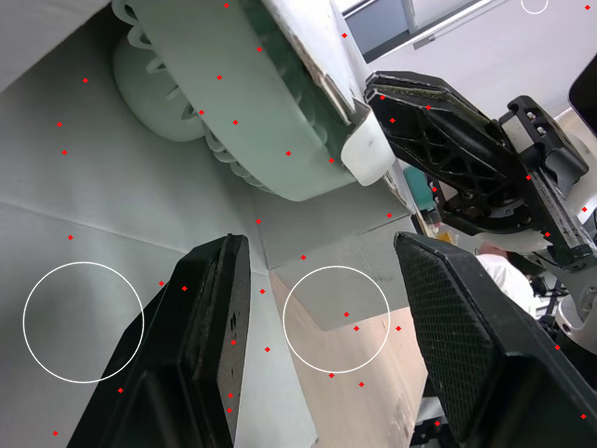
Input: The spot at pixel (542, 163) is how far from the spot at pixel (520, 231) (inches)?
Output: ~1.1 inches
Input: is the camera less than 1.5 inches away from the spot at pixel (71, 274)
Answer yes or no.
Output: no
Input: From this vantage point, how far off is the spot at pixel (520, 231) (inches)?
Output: ~6.0 inches
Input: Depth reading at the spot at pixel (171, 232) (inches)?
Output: ~5.0 inches
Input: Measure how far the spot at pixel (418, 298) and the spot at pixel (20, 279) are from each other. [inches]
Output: ~3.6 inches
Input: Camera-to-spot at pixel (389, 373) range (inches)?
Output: ~13.7 inches
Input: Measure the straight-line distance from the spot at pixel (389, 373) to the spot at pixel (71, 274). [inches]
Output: ~12.5 inches
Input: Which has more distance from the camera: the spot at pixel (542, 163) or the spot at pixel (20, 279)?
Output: the spot at pixel (542, 163)
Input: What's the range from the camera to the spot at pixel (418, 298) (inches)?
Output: ~3.4 inches
